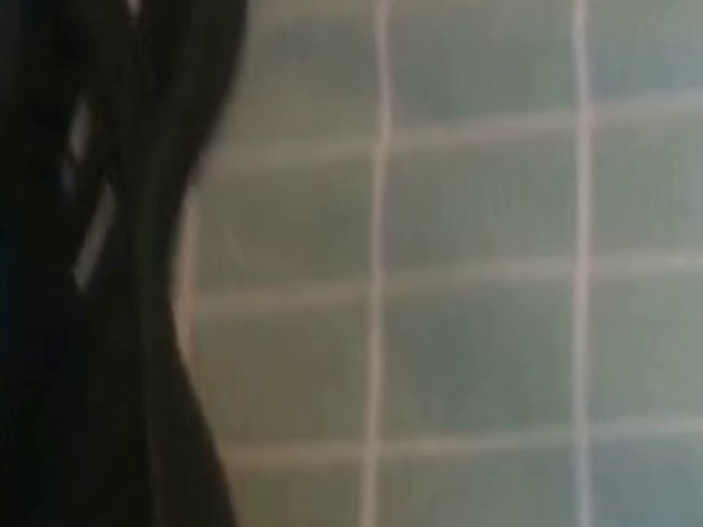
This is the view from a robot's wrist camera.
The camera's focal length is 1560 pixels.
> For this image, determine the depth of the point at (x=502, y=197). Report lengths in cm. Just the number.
36.7
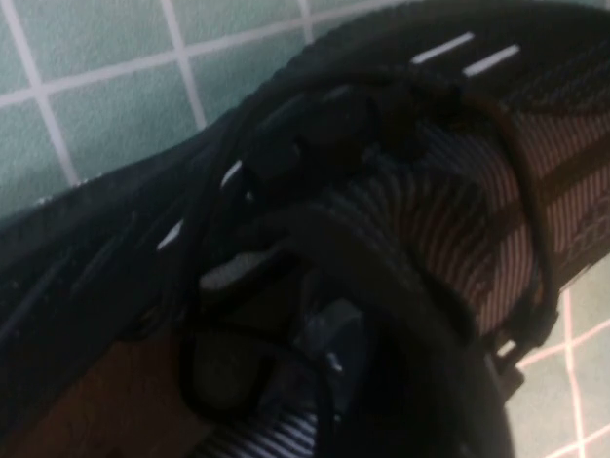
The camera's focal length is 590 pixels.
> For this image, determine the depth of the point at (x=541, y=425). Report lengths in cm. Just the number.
25.6
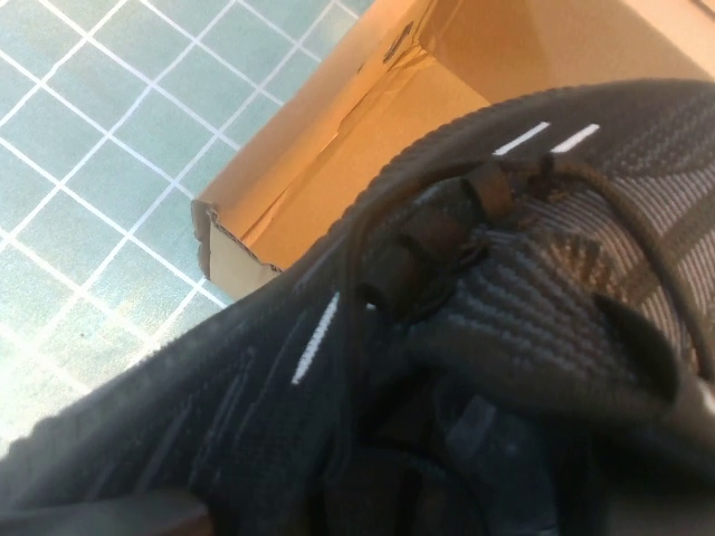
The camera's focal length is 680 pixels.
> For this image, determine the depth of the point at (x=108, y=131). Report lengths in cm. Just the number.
41.6
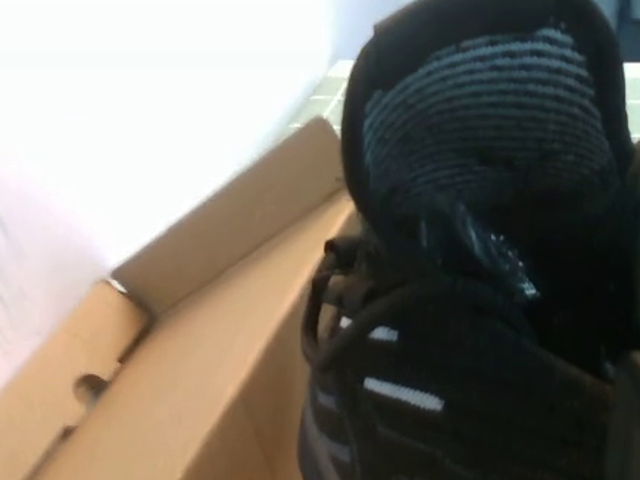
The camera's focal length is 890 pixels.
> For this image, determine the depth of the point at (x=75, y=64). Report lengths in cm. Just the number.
48.8
